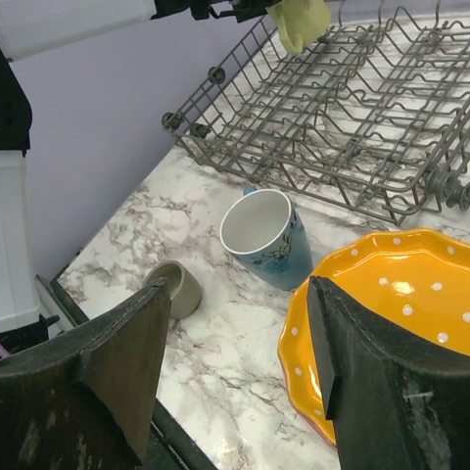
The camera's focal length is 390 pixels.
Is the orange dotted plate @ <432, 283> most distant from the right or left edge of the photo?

left

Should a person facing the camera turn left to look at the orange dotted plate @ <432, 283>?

yes

